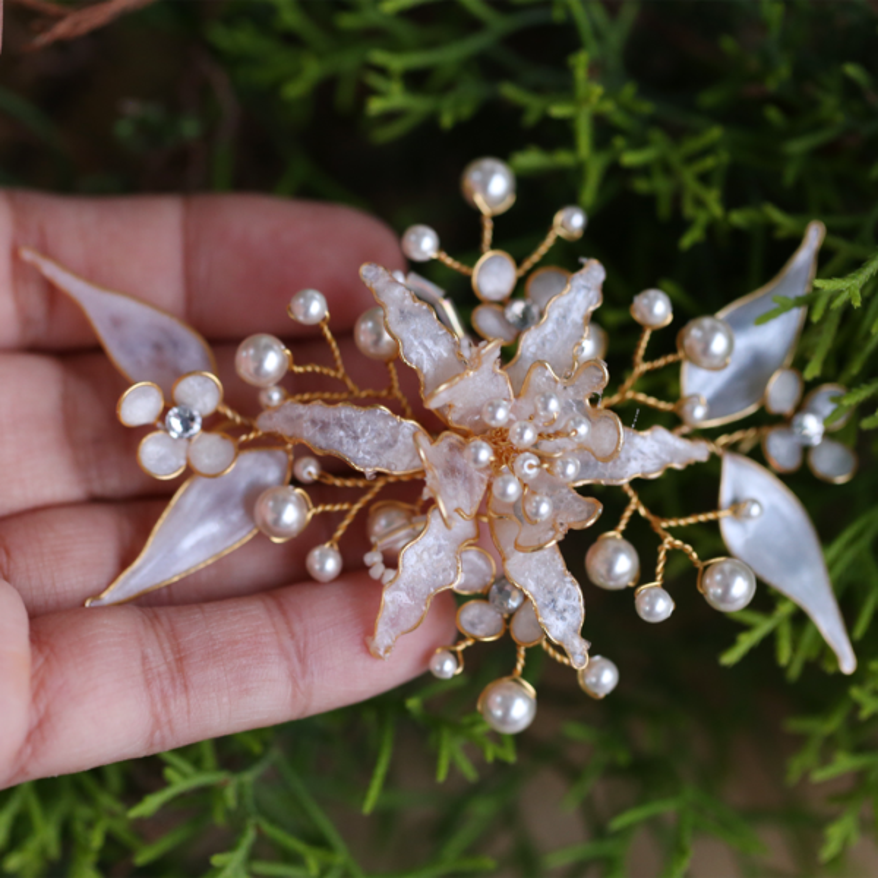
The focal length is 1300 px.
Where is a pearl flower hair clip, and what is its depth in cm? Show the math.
Position in the image: (483, 445)
Opposite edges: (120, 416), (852, 474)
Apparent size = √((852 - 120)² + (474 - 416)²) = 734 px
Physical size ≈ 7.9 cm
Depth = focal length × physical size / apparent size = 1300 × 7.9 / 734 = 14.0 cm
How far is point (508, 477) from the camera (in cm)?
13.5
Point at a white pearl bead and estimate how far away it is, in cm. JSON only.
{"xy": [508, 706], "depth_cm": 13.7}
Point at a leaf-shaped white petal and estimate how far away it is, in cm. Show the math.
Position in the image: (782, 546)
Opposite edges: (726, 452), (855, 666)
Apparent size = √((855 - 726)² + (666 - 452)²) = 250 px
Physical size ≈ 2.7 cm
Depth = focal length × physical size / apparent size = 1300 × 2.7 / 250 = 14.0 cm
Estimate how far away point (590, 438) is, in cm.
13.7
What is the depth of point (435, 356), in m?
0.14
